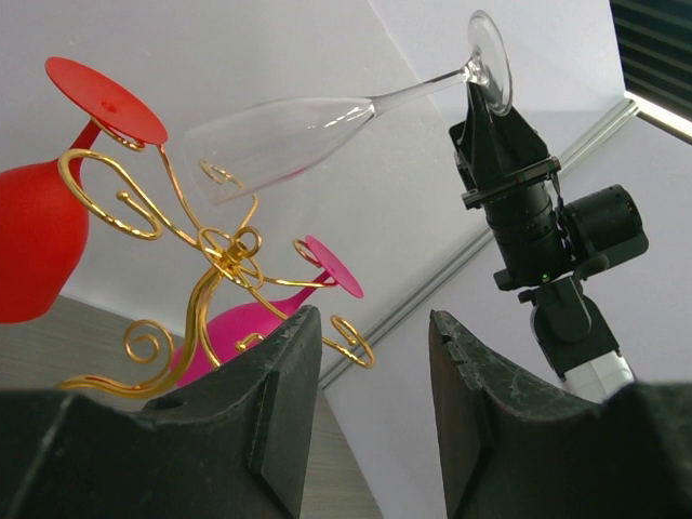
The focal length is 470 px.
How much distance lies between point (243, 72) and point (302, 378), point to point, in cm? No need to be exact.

approximately 57 centimeters

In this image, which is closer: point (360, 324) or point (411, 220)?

point (411, 220)

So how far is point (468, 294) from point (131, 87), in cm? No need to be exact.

approximately 72 centimeters

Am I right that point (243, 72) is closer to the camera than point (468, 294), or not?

yes

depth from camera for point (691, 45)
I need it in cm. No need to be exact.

approximately 198 centimeters

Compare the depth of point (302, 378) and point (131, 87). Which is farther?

point (131, 87)

